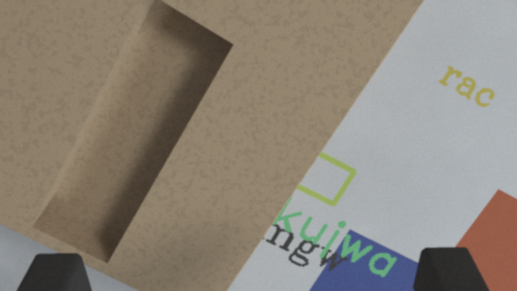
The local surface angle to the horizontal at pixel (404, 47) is 0°.
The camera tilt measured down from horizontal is 72°.
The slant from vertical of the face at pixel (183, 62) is 90°.
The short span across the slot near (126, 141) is 1.3 inches.
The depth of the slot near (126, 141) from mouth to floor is 0.6 inches.
